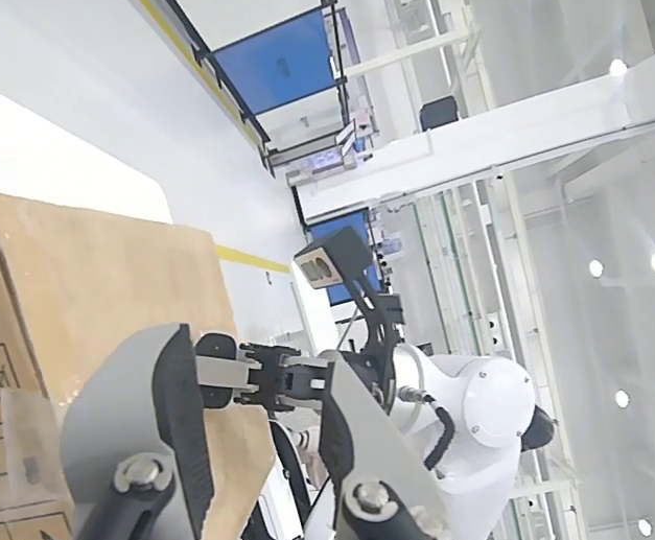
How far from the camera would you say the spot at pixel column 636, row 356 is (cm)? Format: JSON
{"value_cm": 551.3}
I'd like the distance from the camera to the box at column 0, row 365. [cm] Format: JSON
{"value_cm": 17.4}
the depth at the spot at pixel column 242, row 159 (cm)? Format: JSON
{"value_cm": 448.8}
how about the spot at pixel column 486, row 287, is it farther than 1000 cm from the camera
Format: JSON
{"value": false}
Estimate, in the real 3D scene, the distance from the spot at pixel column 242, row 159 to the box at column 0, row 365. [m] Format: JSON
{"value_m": 4.464}
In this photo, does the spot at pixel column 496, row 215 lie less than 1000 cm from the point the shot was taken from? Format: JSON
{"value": true}
